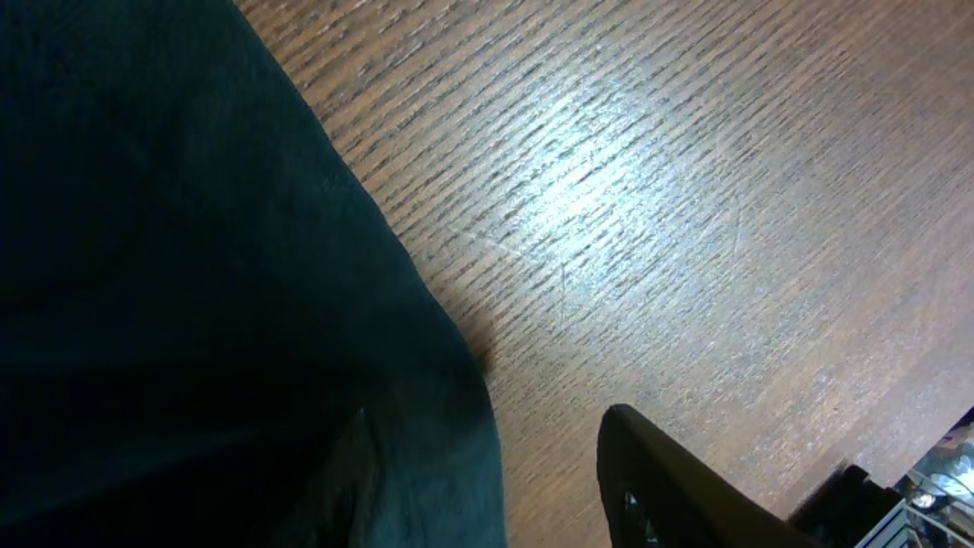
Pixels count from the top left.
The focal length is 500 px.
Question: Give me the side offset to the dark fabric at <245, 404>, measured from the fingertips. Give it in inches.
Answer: Left: 1.6in

